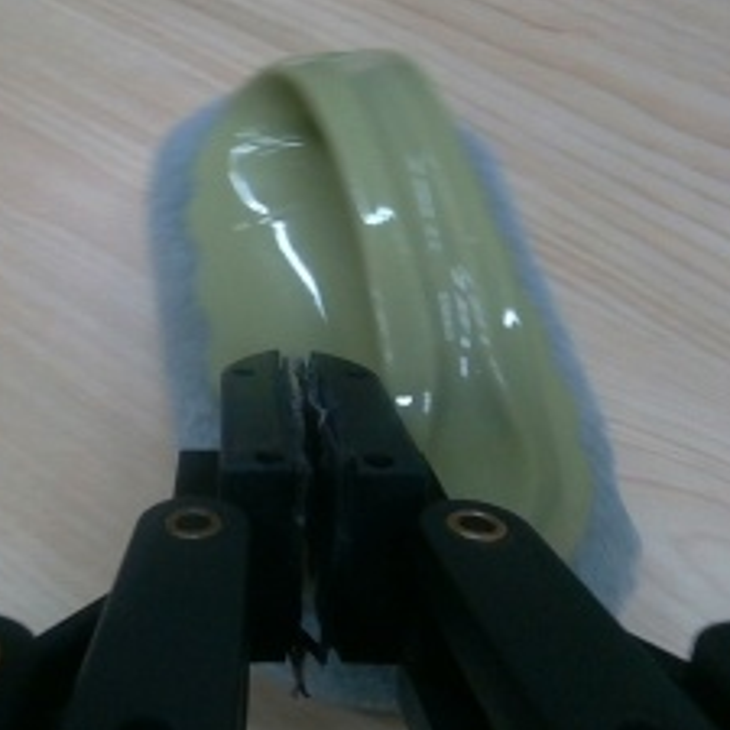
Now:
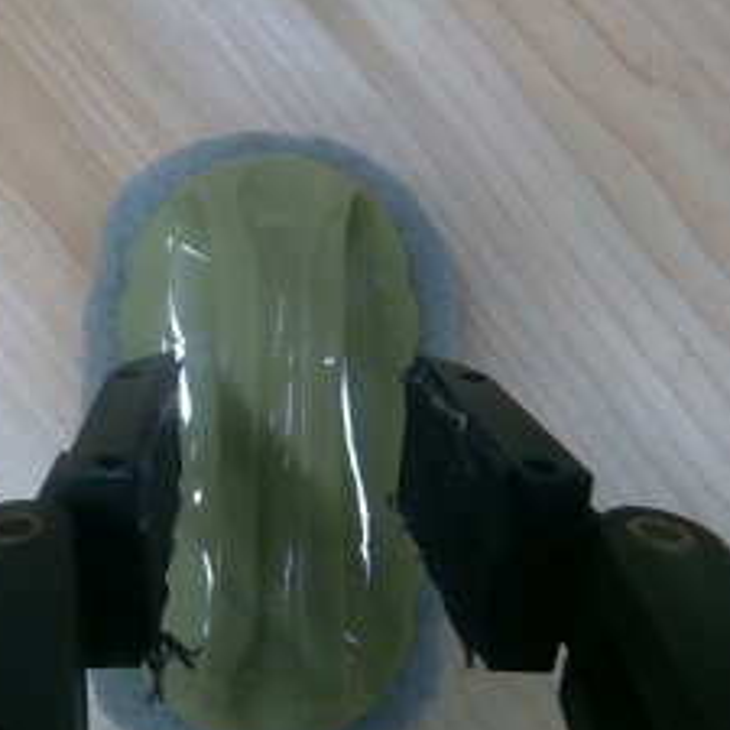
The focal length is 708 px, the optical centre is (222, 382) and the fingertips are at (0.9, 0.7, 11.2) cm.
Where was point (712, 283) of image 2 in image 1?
[696, 147]
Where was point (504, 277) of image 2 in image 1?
[520, 182]
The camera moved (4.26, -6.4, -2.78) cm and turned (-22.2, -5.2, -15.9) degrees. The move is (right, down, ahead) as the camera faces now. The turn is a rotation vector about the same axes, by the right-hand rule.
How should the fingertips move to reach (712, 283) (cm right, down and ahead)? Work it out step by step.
Same point in image 1: (696, 147)
Lens distortion: small
Without the rotation = (696, 147) rotated by (22.2, 5.2, 15.9) degrees = (1015, -45)
Shift in y = -45 - 283 = -328 px
Pixels from centre = -45 - 382 = -427 px
Depth = (focal length · move down - pixels from centre · move ahead) / shift = (708 · (-6.4) - (-427) · (-2.78)) / (-328) = (-4531.2 - 1187.06) / (-328) = -5718.26 / (-328) = 17.4 cm
Right of the camera ≈ 12.2 cm
Down from the camera ≈ -2.4 cm
From the fingertips = (right, down, depth) - fingertips = (12.2, -2.4, 17.4) - (0.9, 0.7, 11.2) = (11.3, -3.1, 6.2) cm
Would the fingertips close on that exact spot? no
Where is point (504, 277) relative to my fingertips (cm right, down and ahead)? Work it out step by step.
Same point in image 1: (520, 182)
Lens distortion: small
Without the rotation = (520, 182) rotated by (22.2, 5.2, 15.9) degrees = (766, -54)
Shift in y = -54 - 277 = -331 px
Pixels from centre = -54 - 382 = -436 px
Depth = (focal length · move down - pixels from centre · move ahead) / shift = (708 · (-6.4) - (-436) · (-2.78)) / (-331) = (-4531.2 - 1212.08) / (-331) = -5743.28 / (-331) = 17.4 cm
Right of the camera = (x - centre x) · depth / focal length = (504 - 222) · 17.4 / 708 = 6.9 cm
Down from the camera = (y - centre y) · depth / focal length = (277 - 382) · 17.4 / 708 = -2.6 cm
From the fingertips = (right, down, depth) - fingertips = (6.9, -2.6, 17.4) - (0.9, 0.7, 11.2) = (6.0, -3.3, 6.2) cm
Would the fingertips close on that exact spot? no
